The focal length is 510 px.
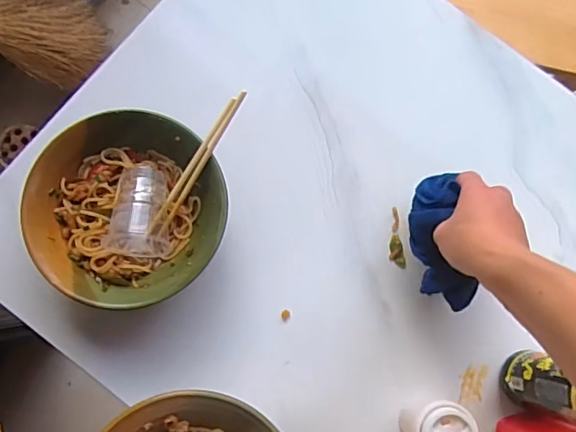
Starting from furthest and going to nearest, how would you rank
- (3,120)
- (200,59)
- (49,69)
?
(3,120) > (49,69) > (200,59)

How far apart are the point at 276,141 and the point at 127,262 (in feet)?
0.698

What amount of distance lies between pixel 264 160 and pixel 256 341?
20.0 cm

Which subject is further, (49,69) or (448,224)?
(49,69)

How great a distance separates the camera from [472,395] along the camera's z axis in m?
0.554

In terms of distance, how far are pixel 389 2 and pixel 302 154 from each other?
0.729 feet

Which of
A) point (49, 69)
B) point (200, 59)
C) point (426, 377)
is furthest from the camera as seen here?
point (49, 69)

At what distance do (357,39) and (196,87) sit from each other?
202 mm

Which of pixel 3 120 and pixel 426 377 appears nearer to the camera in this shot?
pixel 426 377

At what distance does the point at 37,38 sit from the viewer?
1.003 meters

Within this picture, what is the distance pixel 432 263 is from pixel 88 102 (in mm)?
419

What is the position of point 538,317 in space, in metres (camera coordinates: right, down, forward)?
(0.176, 0.071, 0.362)

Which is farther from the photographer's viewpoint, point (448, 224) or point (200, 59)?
point (200, 59)

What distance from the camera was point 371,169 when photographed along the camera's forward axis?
0.587 meters

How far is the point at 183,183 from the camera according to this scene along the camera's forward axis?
0.503 m

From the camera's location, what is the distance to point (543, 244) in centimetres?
59.5

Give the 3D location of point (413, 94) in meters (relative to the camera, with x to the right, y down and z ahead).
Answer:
(0.147, -0.143, 0.604)

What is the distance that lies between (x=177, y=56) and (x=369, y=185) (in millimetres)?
275

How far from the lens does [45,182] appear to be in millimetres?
492

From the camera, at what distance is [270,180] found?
0.569 m

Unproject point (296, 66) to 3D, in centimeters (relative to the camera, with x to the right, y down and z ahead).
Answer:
(1.0, -17.8, 60.5)

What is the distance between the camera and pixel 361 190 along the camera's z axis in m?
0.580

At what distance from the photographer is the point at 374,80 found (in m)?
0.604
